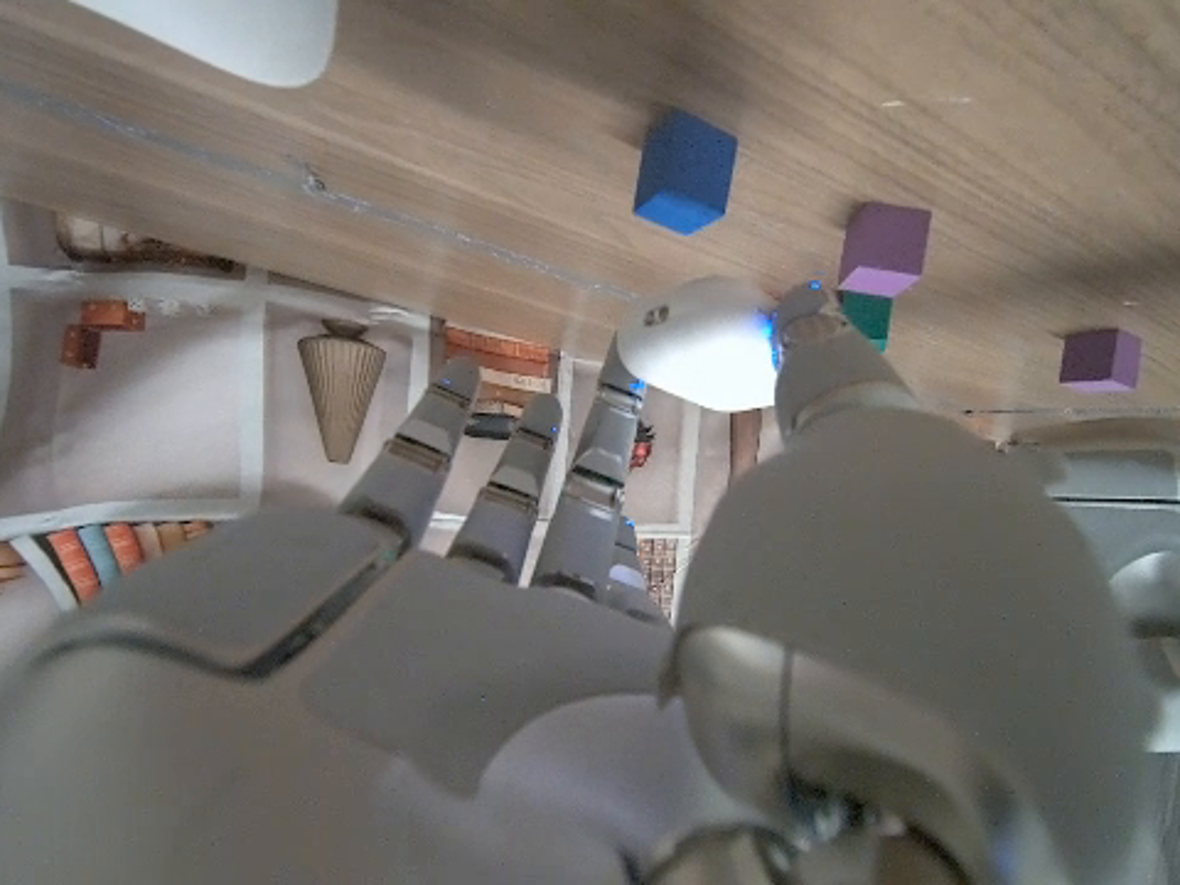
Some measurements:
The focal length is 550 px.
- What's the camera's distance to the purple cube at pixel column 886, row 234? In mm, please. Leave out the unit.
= 218
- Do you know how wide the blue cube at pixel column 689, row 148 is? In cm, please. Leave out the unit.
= 3.1
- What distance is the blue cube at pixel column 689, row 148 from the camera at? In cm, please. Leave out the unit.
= 18.7
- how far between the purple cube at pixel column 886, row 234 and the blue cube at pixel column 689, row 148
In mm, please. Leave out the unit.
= 90
